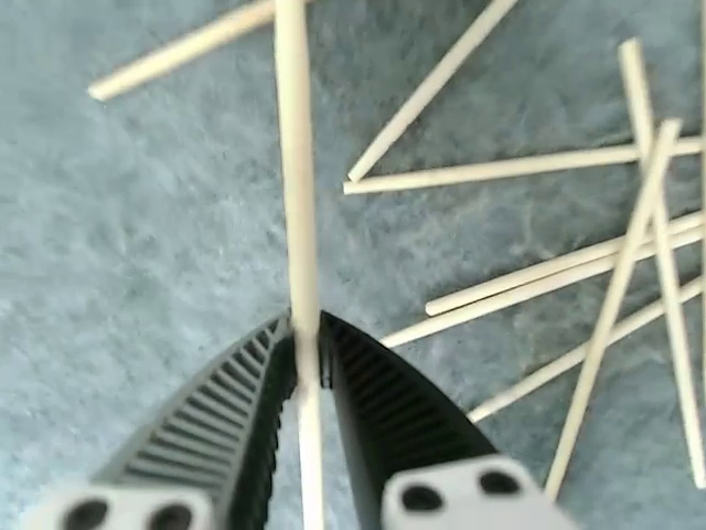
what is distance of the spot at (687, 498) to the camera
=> Approximately 22.8 cm.
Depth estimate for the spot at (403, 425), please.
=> Approximately 9.3 cm.
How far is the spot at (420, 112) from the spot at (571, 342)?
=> Approximately 11.2 cm.
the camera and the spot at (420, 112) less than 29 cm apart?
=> Yes.
